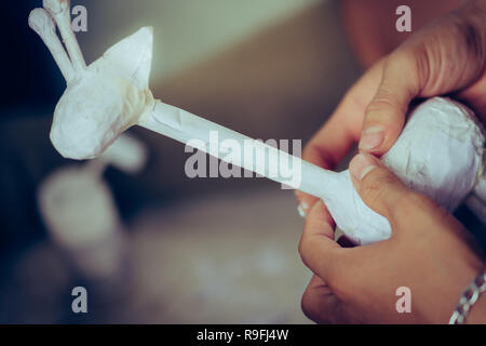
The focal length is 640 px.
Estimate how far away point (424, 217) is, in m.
0.320
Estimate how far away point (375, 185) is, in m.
0.342
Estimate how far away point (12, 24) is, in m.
0.479
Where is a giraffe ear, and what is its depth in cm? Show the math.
Position in the image: (133, 56)
Opposite edges: (126, 78), (143, 27)
Apparent size = √((143 − 126)² + (78 − 27)²) = 54 px
Real size ≈ 2.8 cm
Distance from the camera = focal length × real size ÷ apparent size = 640 × 2.8 ÷ 54 = 33.2 cm
